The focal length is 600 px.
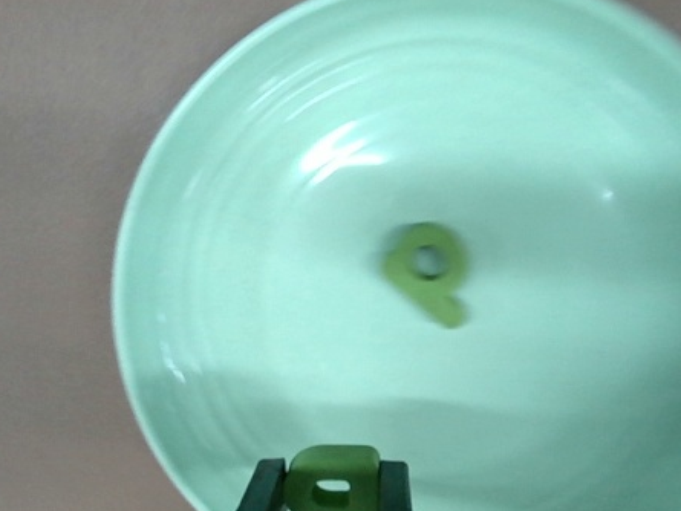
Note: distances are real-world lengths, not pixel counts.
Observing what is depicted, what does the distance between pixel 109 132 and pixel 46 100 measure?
0.023 m

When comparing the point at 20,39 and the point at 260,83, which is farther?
the point at 20,39

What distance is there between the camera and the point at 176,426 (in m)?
0.196

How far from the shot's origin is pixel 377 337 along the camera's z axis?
0.657 feet

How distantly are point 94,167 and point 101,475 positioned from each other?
4.58 inches

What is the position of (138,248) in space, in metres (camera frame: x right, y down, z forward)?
(-0.062, -0.002, 0.184)

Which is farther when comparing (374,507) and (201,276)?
(201,276)

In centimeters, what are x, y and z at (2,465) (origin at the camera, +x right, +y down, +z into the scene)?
(-13.1, 8.2, 23.0)

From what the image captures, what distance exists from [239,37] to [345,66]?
1.51 inches

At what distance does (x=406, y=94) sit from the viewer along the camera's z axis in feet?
0.606

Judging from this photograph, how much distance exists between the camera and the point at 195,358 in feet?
0.656

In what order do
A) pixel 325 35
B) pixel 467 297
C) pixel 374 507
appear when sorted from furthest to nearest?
pixel 467 297 → pixel 325 35 → pixel 374 507

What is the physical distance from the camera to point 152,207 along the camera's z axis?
183 millimetres

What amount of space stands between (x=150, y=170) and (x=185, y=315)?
0.161ft

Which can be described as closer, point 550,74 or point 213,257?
point 550,74

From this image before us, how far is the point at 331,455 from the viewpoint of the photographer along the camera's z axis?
5.85 inches

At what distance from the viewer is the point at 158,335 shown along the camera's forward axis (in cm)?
19.3

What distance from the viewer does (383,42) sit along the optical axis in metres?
0.177

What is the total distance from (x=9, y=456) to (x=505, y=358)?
0.192m

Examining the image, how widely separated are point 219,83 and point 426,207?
0.073 metres

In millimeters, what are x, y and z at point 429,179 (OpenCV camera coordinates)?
(28, -24, 190)

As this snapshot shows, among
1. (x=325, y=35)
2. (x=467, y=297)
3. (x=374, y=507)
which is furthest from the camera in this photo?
(x=467, y=297)

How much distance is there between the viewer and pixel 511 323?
19.5 centimetres
